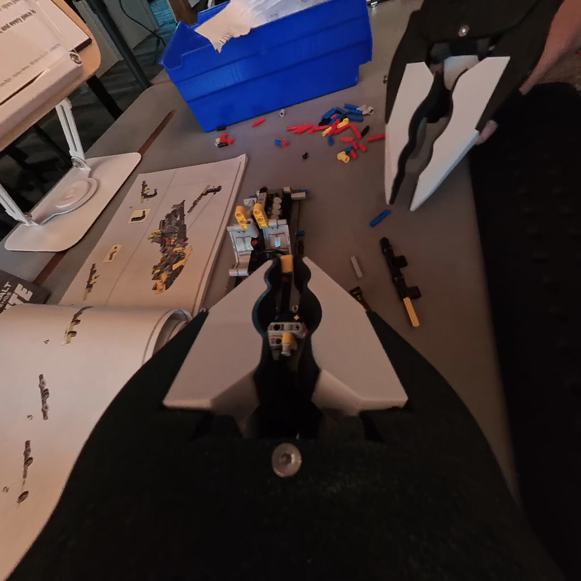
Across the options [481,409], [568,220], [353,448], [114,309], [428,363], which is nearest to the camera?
[353,448]

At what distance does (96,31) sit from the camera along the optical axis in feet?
10.850

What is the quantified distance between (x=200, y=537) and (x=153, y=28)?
6239 millimetres

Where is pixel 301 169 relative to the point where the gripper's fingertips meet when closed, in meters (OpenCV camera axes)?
(0.014, -0.142, 0.162)

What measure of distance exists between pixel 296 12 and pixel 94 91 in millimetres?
2273

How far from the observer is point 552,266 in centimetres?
16.6

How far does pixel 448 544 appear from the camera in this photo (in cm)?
4.0

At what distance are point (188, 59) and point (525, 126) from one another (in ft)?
1.349

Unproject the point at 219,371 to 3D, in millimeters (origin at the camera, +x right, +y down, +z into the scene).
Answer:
(-21, 24, 73)

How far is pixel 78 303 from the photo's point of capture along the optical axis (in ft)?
0.915

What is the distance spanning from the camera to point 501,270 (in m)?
0.180

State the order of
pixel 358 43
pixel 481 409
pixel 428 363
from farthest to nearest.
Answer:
pixel 358 43 > pixel 481 409 > pixel 428 363

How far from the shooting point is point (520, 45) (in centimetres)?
15.1

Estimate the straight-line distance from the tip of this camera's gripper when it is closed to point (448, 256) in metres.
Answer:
0.147

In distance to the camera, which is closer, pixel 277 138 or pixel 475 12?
pixel 475 12

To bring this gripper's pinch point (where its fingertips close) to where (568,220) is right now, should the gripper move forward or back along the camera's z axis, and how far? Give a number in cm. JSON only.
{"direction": "forward", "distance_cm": 2.6}

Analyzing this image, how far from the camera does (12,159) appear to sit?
1.989 metres

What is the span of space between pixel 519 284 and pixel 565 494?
117mm

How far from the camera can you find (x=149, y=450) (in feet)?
0.179

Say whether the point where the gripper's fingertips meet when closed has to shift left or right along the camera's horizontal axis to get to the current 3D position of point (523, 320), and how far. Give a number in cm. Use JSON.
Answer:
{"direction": "right", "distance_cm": 15.0}

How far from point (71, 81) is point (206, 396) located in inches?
18.42

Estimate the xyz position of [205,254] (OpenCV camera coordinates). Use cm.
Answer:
(-9.6, -4.0, 27.3)

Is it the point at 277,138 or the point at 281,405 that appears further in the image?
the point at 277,138

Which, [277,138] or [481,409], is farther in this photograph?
[277,138]

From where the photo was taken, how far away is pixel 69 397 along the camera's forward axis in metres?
0.199

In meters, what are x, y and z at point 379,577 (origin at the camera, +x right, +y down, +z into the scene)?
(0.013, 0.043, 0.037)

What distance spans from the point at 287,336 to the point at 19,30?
471mm
